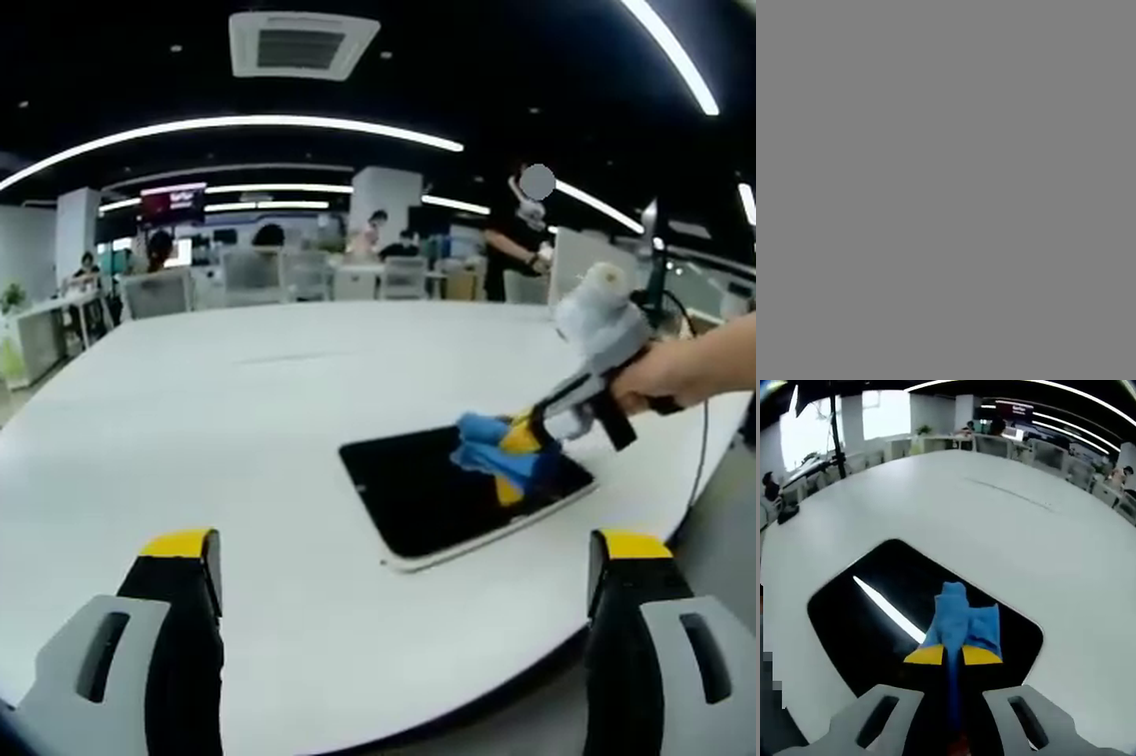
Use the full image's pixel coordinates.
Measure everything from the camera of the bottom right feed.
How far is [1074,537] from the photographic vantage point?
265 millimetres

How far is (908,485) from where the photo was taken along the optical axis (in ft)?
1.278

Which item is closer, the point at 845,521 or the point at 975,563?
the point at 975,563

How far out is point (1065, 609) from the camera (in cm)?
15.9

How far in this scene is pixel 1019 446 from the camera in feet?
6.489

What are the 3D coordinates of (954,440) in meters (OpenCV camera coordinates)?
(0.194, -3.400, 3.462)

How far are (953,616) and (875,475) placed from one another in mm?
606

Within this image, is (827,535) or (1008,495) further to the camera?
(1008,495)

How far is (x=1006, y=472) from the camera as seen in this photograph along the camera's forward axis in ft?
1.768

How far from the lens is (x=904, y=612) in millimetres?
150

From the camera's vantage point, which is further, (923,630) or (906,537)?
(906,537)

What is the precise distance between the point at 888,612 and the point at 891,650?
3.8cm

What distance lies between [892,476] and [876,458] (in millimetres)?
4754

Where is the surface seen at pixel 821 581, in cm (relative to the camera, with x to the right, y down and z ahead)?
(-17.1, 1.7, 17.6)

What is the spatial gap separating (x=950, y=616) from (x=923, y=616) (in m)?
0.038

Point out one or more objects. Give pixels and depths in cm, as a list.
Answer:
- cleaning cloth (960,624): 11.6 cm

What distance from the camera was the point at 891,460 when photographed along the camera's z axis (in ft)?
11.997

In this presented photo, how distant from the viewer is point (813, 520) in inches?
11.65
